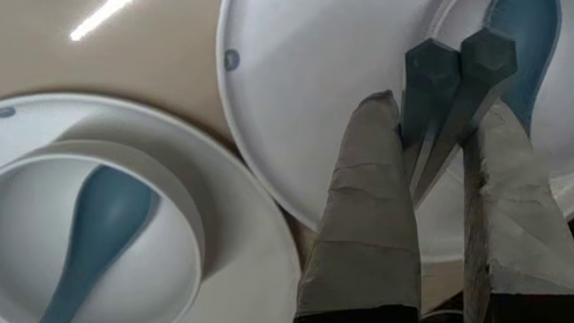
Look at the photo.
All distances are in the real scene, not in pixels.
Going straight from pixel 69,132 to pixel 287,167 covers 0.119 meters.
From the viewpoint of this photo, pixel 230,119 is 0.320 meters away.
In the real scene, pixel 6,245 and pixel 255,114 are separated by 0.141 meters, point to point.
Pixel 442,201 lies at roughly 0.340 meters from the camera.
